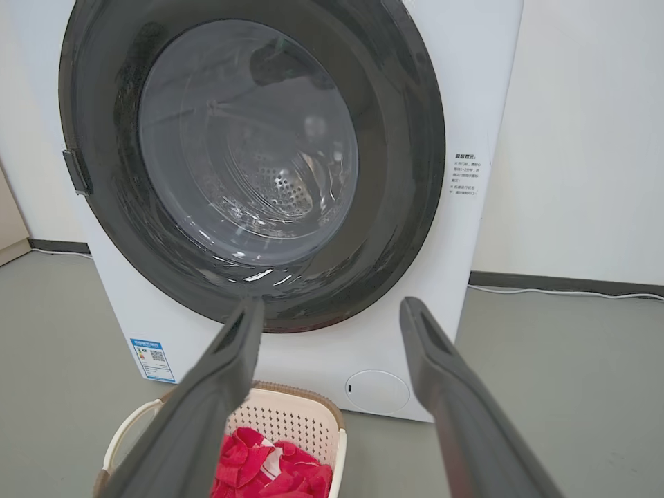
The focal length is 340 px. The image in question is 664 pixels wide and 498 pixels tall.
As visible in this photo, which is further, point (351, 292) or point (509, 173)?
point (509, 173)

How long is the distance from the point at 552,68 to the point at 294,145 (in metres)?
0.727

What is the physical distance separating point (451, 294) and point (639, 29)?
0.801m

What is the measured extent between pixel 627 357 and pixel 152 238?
1.002m

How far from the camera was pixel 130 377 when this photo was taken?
769 mm

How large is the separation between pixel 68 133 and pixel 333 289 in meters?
0.430

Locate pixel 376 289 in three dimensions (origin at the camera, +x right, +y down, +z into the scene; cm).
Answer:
(5.8, 5.4, 46.0)

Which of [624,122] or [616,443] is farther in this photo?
[624,122]

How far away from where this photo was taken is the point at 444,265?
18.12 inches

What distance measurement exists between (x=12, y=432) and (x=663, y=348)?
1.422 m

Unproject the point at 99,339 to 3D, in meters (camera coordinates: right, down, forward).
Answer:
(-0.629, 0.244, 0.901)

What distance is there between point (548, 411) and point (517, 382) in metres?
0.080

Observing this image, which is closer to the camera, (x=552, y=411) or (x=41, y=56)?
(x=41, y=56)

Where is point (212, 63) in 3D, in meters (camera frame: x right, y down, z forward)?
(-0.148, -0.228, 0.440)

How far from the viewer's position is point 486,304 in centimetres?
96.8

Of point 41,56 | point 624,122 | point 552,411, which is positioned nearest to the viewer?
point 41,56

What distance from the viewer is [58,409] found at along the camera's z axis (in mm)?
694

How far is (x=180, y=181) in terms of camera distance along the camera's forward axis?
0.539 metres

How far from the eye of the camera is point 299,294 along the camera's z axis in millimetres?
493

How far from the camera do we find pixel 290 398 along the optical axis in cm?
53.9

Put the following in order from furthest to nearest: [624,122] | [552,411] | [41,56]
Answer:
1. [624,122]
2. [552,411]
3. [41,56]

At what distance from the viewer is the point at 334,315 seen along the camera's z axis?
0.488 m

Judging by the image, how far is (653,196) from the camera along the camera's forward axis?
914 mm
